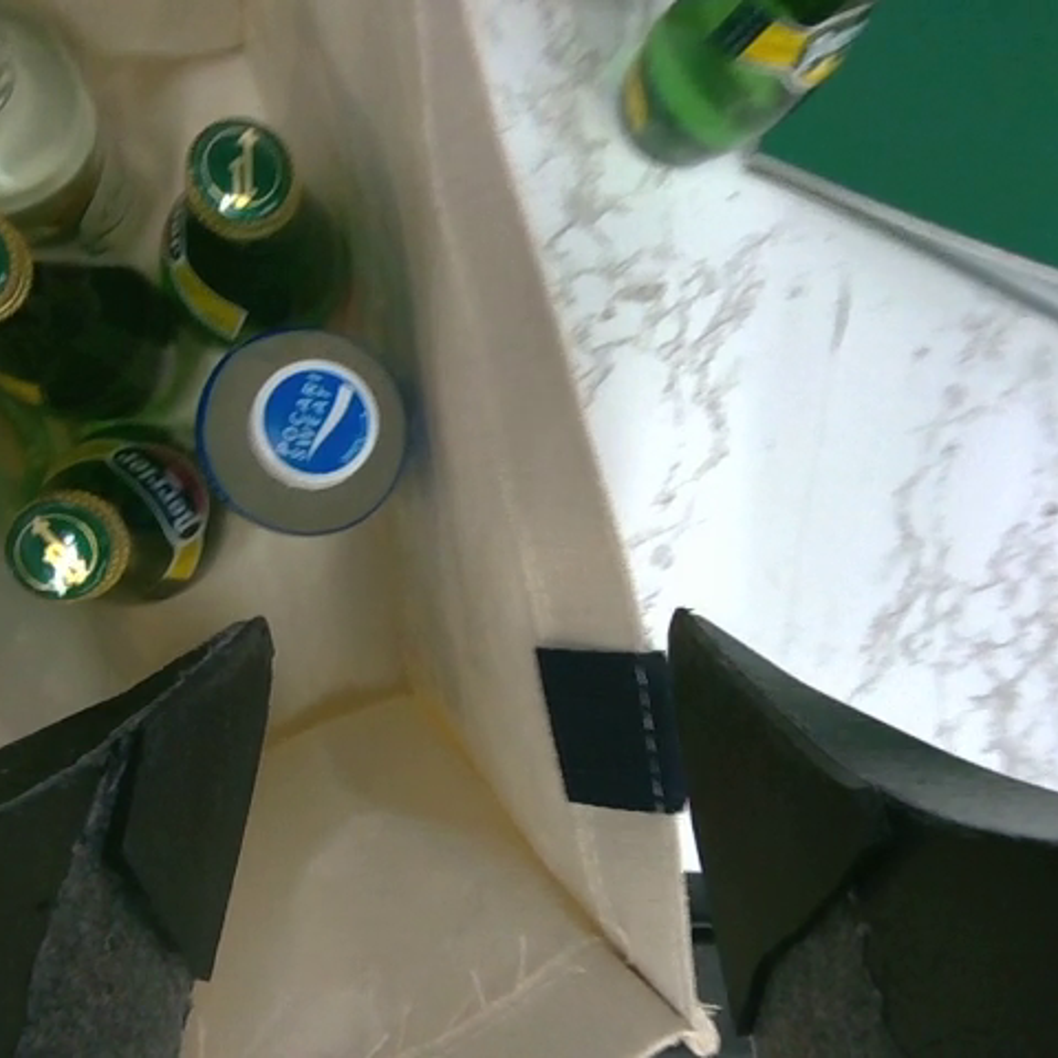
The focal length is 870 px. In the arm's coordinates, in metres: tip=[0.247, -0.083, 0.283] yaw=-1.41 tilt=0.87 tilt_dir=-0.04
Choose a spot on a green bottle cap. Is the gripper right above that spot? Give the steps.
Green bottle cap: at (245, 188)
Where the gripper would land: (341, 555)
Gap right in the picture ≈ -0.038 m
Gap up in the picture ≈ 0.102 m
Picture right, in the arm's axes = (cos(yaw), sin(yaw)) = (cos(-1.41), sin(-1.41)) = (0.160, -0.987)
Picture up, in the arm's axes = (-sin(yaw), cos(yaw)) = (0.987, 0.160)
Move = gap right · picture right + gap up · picture up = -0.038 · (0.160, -0.987) + 0.102 · (0.987, 0.160) = (0.095, 0.054) m
Goal = tip + move = (0.247, -0.083) + (0.095, 0.054) = (0.342, -0.029) m
Length of the move = √(0.095² + 0.054²) = 0.109 m
Lined up (within 0.02 m)? 0.109 ≥ 0.02, so no
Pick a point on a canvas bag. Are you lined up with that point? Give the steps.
Canvas bag: at (430, 904)
Where the gripper would land: (341, 555)
Gap right in the picture ≈ 0.008 m
Gap up in the picture ≈ -0.086 m
Picture right, in the arm's axes = (cos(yaw), sin(yaw)) = (cos(-1.41), sin(-1.41)) = (0.160, -0.987)
Picture up, in the arm's axes = (-sin(yaw), cos(yaw)) = (0.987, 0.160)
Move = gap right · picture right + gap up · picture up = 0.008 · (0.160, -0.987) + (-0.086) · (0.987, 0.160) = (-0.084, -0.022) m
Goal = tip + move = (0.247, -0.083) + (-0.084, -0.022) = (0.163, -0.105) m
Length of the move = √((-0.084)² + (-0.022)²) = 0.087 m
Lined up (within 0.02 m)? 0.087 ≥ 0.02, so no
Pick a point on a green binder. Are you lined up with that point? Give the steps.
Green binder: at (995, 131)
Where the gripper would land: (341, 555)
Gap right in the picture ≈ 0.323 m
Gap up in the picture ≈ 0.210 m
Picture right, in the arm's axes = (cos(yaw), sin(yaw)) = (cos(-1.41), sin(-1.41)) = (0.160, -0.987)
Picture up, in the arm's axes = (-sin(yaw), cos(yaw)) = (0.987, 0.160)
Move = gap right · picture right + gap up · picture up = 0.323 · (0.160, -0.987) + 0.210 · (0.987, 0.160) = (0.259, -0.285) m
Goal = tip + move = (0.247, -0.083) + (0.259, -0.285) = (0.506, -0.368) m
Length of the move = √(0.259² + (-0.285)²) = 0.385 m
Lined up (within 0.02 m)? 0.385 ≥ 0.02, so no
